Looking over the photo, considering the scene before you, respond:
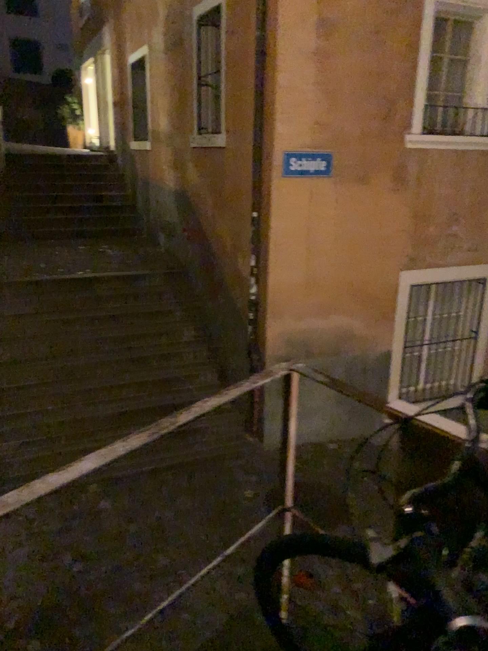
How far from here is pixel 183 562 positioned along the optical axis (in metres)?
3.97

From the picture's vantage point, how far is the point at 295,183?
4859mm

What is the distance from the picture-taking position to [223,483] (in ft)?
16.3

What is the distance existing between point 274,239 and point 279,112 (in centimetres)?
110

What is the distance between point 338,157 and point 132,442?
171 inches

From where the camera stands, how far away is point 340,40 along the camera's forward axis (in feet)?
15.1

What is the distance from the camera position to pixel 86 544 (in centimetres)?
405

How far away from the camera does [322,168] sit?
4.88 meters

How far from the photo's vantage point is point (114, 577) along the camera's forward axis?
148 inches

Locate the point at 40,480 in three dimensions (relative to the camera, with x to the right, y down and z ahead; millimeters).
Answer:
(-336, 269, 892)

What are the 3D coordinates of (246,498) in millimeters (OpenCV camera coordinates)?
(31, 1586, 4730)

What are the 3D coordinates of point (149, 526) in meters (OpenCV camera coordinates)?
(-0.75, 1.67, 4.30)

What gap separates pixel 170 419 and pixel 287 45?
4.21 m

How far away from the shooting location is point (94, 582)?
12.1ft

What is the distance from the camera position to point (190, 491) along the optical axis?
4.82 metres
